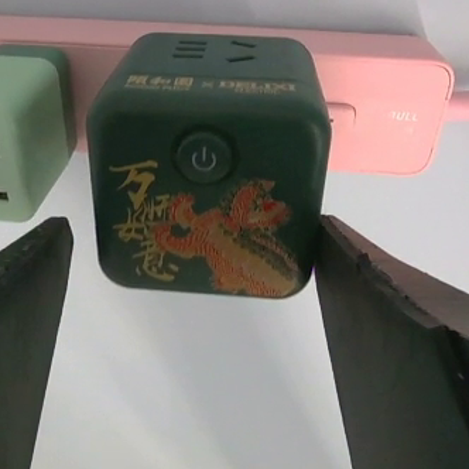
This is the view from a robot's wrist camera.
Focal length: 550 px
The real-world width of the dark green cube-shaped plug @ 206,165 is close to 55 mm.
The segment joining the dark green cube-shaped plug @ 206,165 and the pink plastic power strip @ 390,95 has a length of 98 mm.
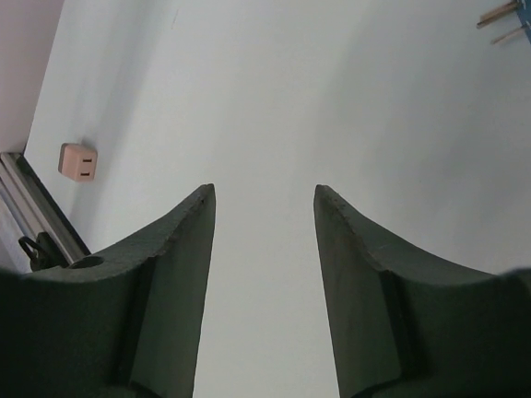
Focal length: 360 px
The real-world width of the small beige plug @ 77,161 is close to 50 mm.
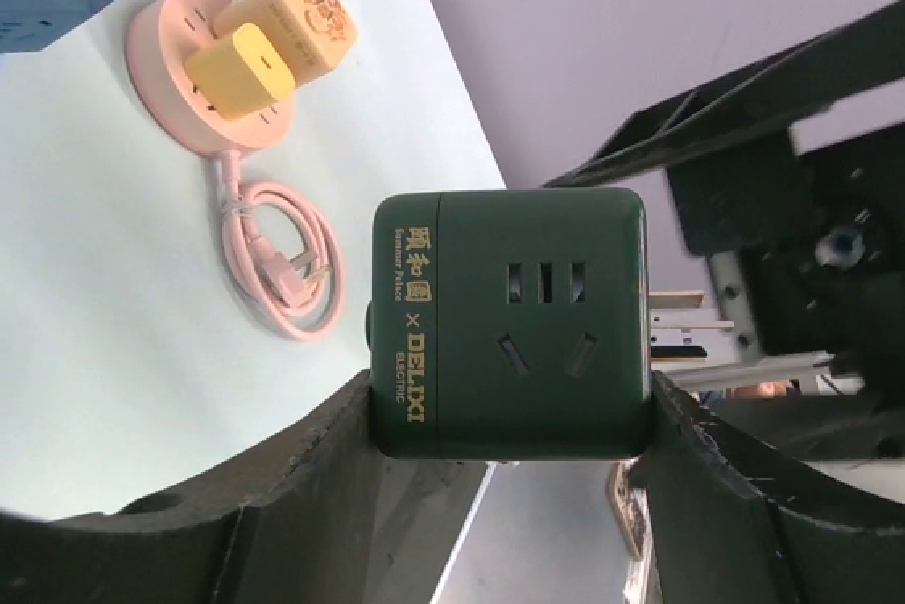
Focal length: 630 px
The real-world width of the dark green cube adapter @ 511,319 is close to 56 mm.
